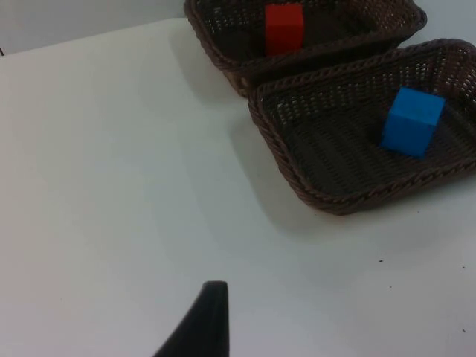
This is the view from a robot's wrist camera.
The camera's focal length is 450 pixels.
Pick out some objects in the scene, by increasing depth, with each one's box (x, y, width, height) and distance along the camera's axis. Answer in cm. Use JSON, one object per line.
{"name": "blue cube", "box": [381, 87, 65, 71], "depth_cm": 48.1}
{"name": "brown wicker basket", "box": [249, 39, 227, 175], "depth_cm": 54.7}
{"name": "red cube", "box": [266, 4, 38, 52], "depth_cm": 59.4}
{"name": "brown wicker basket", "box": [184, 0, 242, 96], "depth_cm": 67.3}

